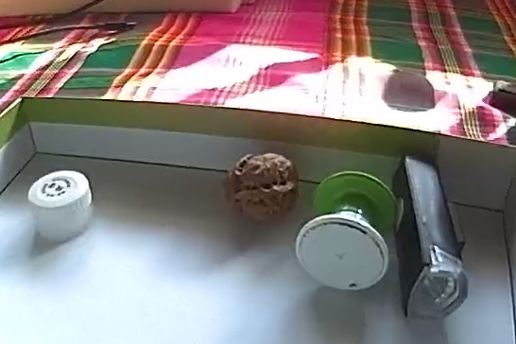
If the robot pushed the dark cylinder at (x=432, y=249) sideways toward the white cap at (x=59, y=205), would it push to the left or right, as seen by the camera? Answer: left
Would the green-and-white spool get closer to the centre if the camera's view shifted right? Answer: yes
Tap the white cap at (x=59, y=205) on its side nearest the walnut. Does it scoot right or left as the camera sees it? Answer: left
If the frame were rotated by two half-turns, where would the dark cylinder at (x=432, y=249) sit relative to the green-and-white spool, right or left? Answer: right
